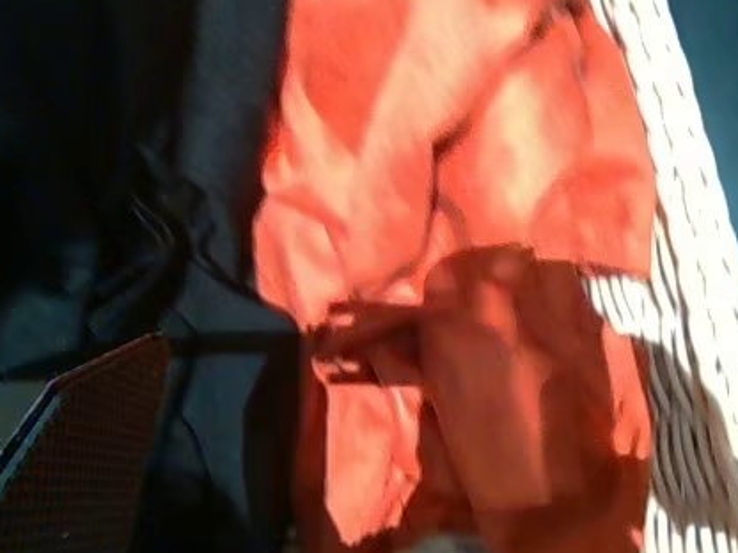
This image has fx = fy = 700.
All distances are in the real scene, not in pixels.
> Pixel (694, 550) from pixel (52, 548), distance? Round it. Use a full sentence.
Going straight from pixel (694, 550) to pixel (52, 548) covers 14 cm.
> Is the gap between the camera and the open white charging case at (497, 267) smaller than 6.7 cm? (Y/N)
I can't find the open white charging case in this picture.
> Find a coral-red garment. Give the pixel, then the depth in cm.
(446, 210), 16 cm
